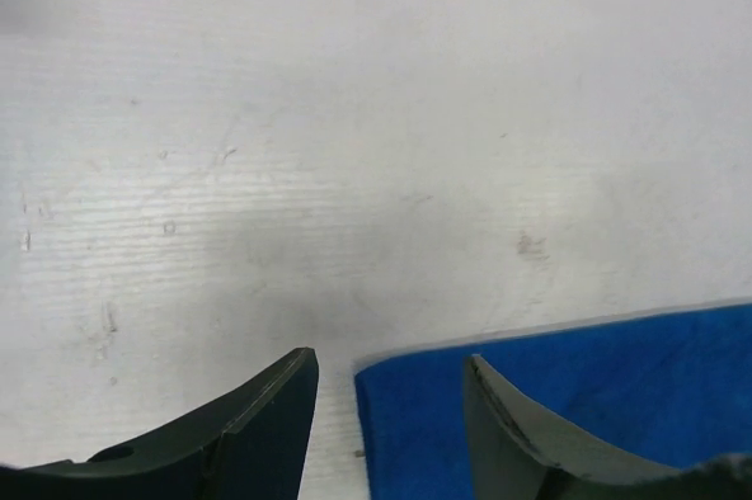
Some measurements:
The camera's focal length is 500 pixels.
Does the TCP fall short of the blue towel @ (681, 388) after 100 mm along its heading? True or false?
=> False
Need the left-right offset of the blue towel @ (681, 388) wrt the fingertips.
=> That's 0.167 m to the right.
